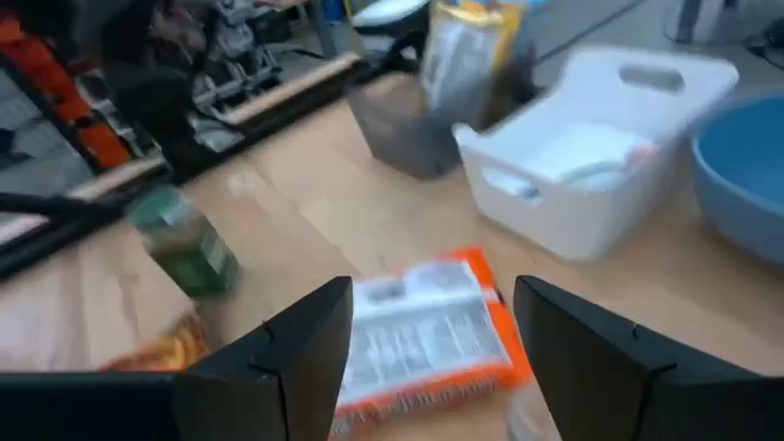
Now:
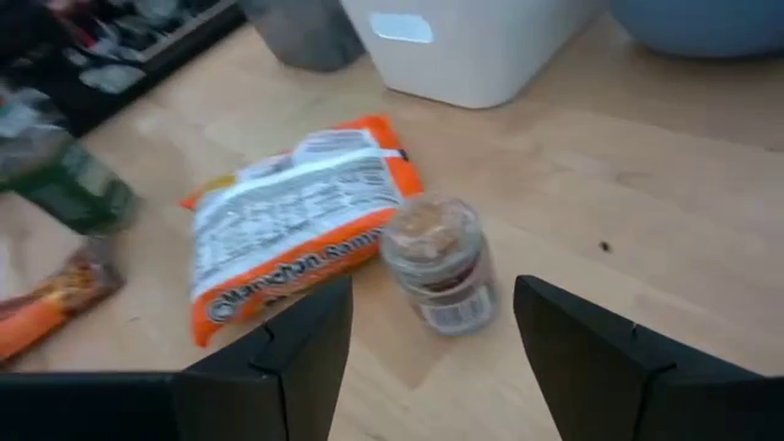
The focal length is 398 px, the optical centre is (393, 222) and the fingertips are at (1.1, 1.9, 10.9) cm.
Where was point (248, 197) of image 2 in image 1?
[370, 323]
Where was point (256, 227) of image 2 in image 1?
[379, 354]
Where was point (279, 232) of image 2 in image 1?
[400, 363]
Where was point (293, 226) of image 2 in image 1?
[411, 359]
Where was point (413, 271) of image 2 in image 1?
out of view
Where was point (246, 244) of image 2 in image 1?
[371, 369]
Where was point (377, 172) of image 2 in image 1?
[481, 315]
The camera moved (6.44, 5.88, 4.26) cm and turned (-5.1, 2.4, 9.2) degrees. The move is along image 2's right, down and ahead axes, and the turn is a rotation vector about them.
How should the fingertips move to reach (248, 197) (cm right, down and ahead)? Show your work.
In image 1: (370, 323)
Lens distortion: small
Without the rotation = (370, 323) rotated by (5.1, -2.4, -9.2) degrees = (367, 290)
Parallax in x = 367 - 248 = 119 px
Pixels from centre = 367 - 393 = -26 px
Depth = (focal length * move right - pixels from centre * move ahead) / parallax = (398 * 6.44 - (-26) * 4.26) / 119 = (2563.12 - (-110.76)) / 119 = 2673.88 / 119 = 22.5 cm
Right of the camera = (x - centre x) * depth / focal length = (248 - 393) * 22.5 / 398 = -8.2 cm
Down from the camera = (y - centre y) * depth / focal length = (197 - 222) * 22.5 / 398 = -1.4 cm
Offset = (right, down, depth) - fingertips = (-8.2, -1.4, 22.5) - (1.1, 1.9, 10.9) = (-9.3, -3.3, 11.6) cm
Between the fingers? no
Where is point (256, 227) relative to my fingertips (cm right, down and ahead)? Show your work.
In image 1: (379, 354)
Lens distortion: small
Without the rotation = (379, 354) rotated by (5.1, -2.4, -9.2) degrees = (381, 318)
Parallax in x = 381 - 256 = 125 px
Pixels from centre = 381 - 393 = -12 px
Depth = (focal length * move right - pixels from centre * move ahead) / parallax = (398 * 6.44 - (-12) * 4.26) / 125 = (2563.12 - (-51.12)) / 125 = 2614.24 / 125 = 20.9 cm
Right of the camera = (x - centre x) * depth / focal length = (256 - 393) * 20.9 / 398 = -7.2 cm
Down from the camera = (y - centre y) * depth / focal length = (227 - 222) * 20.9 / 398 = 0.3 cm
Offset = (right, down, depth) - fingertips = (-7.2, 0.3, 20.9) - (1.1, 1.9, 10.9) = (-8.3, -1.6, 10.0) cm
Between the fingers? no
